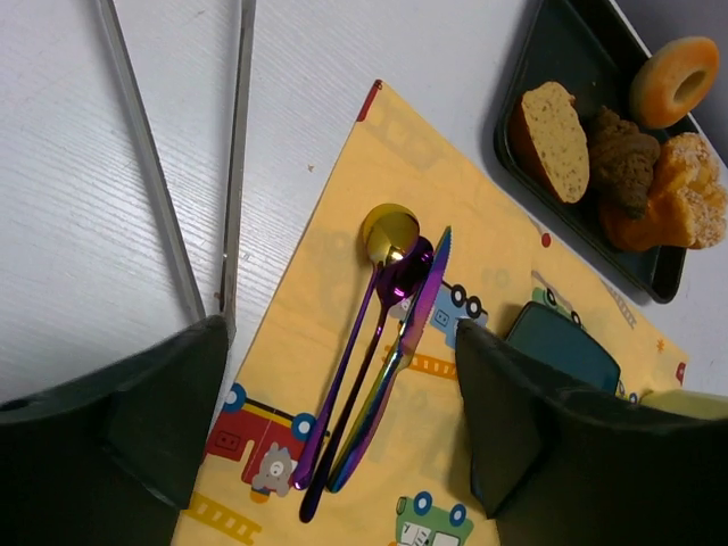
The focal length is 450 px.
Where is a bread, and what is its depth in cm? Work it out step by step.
Position in the image: (547, 137)
Edge pixels: (532, 90), (567, 202)
Span in the image = sqrt((567 - 532)^2 + (202 - 90)^2) = 117 px
True span: about 10.5 cm
Depth = focal length * true span / span in the image = 450 * 10.5 / 117 = 40.4 cm
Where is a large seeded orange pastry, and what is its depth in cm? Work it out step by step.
Position in the image: (686, 199)
Edge pixels: (661, 150), (665, 244)
Span in the image = sqrt((665 - 661)^2 + (244 - 150)^2) = 94 px
True span: about 9.5 cm
Depth = focal length * true span / span in the image = 450 * 9.5 / 94 = 45.5 cm
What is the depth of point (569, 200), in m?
0.413
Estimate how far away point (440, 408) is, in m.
0.356
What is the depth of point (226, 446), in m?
0.267
